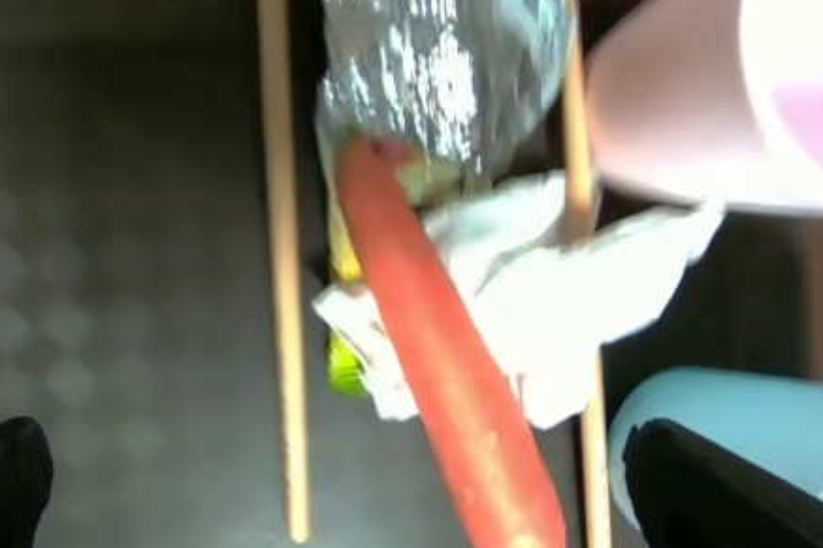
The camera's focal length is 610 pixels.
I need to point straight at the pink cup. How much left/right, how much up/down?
Right 13.3 centimeters; up 3.8 centimeters
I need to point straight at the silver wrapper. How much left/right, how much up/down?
Right 2.9 centimeters; up 4.4 centimeters
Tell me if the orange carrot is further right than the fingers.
Yes
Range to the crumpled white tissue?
18.0 centimeters
